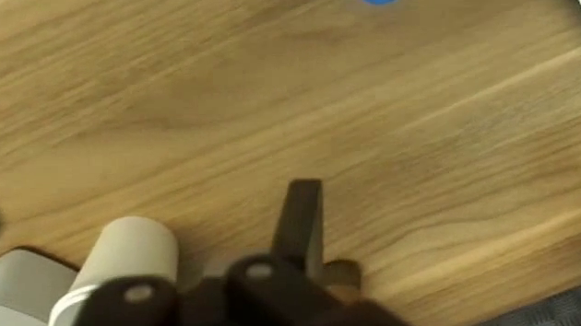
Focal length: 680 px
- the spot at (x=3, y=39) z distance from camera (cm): 34.1
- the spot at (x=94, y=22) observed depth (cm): 33.4
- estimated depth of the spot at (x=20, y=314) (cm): 38.6
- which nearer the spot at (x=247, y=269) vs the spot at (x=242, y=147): spot at (x=247, y=269)
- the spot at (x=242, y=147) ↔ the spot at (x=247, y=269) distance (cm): 26.0
